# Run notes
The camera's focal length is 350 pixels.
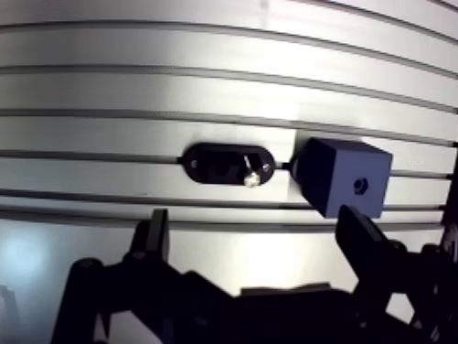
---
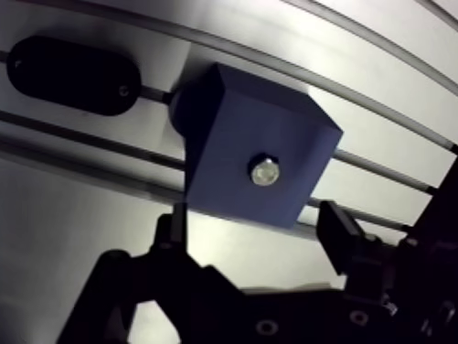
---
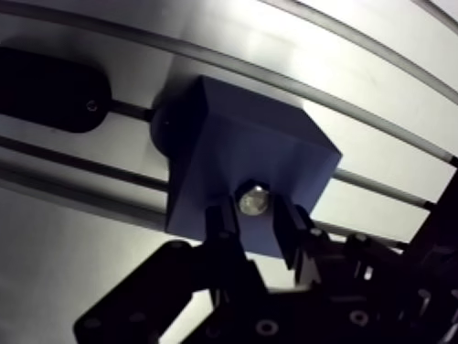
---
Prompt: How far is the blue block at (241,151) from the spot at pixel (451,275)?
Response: roughly 94.9 inches

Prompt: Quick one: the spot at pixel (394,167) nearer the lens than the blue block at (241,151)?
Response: nope

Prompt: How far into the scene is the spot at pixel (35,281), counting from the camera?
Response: roughly 10.9 inches

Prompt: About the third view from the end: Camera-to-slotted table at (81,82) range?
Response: roughly 13.9 inches

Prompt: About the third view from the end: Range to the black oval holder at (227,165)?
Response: roughly 15.4 inches

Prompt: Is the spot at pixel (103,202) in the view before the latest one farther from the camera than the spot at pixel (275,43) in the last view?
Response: yep

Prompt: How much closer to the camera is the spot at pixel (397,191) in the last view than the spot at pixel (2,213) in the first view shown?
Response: 3.0 inches

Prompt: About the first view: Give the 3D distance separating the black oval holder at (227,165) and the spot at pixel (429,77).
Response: roughly 12.2 inches

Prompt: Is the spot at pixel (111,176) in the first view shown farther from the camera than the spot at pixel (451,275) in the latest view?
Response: nope

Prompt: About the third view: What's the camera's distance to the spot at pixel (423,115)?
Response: roughly 9.9 inches

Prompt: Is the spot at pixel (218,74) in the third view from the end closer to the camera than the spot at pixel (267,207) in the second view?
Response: nope

